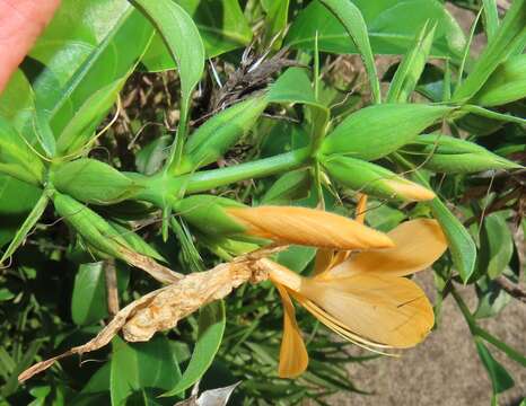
**Question:** Let me know the depth of the yellow-orange flower at pixel (362, 292).
**Answer:** Approximately 9.7 inches.

**Question:** How far away does the spot at pixel (222, 11) sit from the point where this was shot?
**Answer:** 12.5 inches or so.

**Question:** depth of the spot at pixel (220, 220)
**Answer:** Its depth is about 9.1 inches.

**Question:** Give an estimate of the distance between the yellow-orange flower at pixel (362, 292) and the spot at pixel (220, 220).
**Answer:** Straight line: 1.4 inches.

**Question:** What's the depth of the spot at pixel (356, 324) in this frame?
**Answer:** The spot at pixel (356, 324) sits about 9.6 inches away.

**Question:** Give me the depth of the spot at pixel (370, 261).
**Answer:** It's roughly 9.6 inches from the lens.

